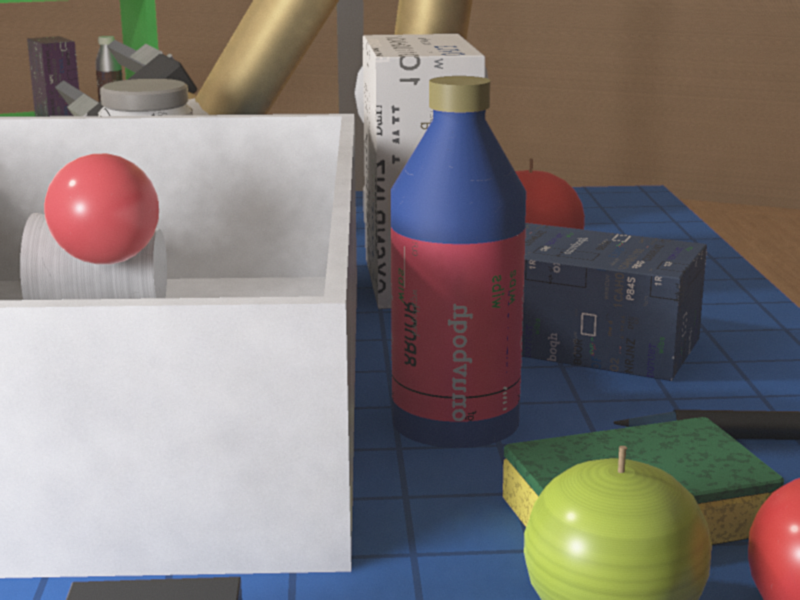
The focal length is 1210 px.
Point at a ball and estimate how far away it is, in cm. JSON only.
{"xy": [102, 208], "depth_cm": 69.5}
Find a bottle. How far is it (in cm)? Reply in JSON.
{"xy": [457, 277], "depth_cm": 59.2}
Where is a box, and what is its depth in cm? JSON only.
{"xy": [611, 300], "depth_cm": 70.4}
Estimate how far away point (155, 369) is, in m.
0.48
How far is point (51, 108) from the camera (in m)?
2.32
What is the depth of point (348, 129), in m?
0.80
